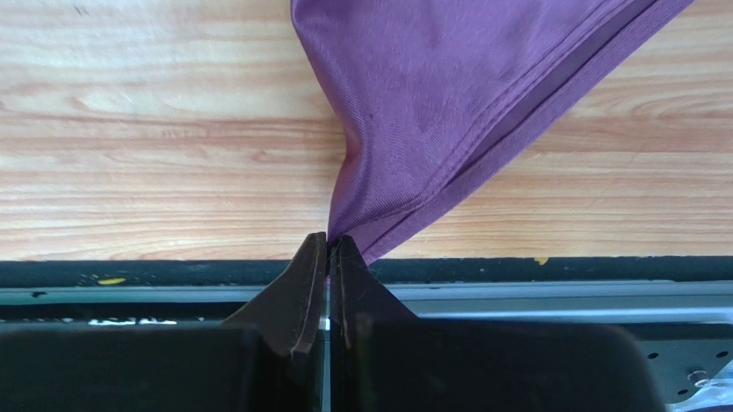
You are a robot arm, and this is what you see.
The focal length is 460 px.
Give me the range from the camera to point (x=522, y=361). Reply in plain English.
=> It's roughly 3.4 centimeters from the lens.
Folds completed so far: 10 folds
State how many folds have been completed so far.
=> 10 folds
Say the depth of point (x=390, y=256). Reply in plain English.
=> Close to 20.3 centimeters.
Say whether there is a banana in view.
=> No, there is no banana in view.
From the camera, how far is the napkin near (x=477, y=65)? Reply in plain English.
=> The camera is 15.0 centimeters from the napkin near (x=477, y=65).
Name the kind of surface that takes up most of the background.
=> A light wood-grain surface
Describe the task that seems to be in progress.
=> Handling or folding a cloth
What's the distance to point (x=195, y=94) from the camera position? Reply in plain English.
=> The depth is 14.3 centimeters.
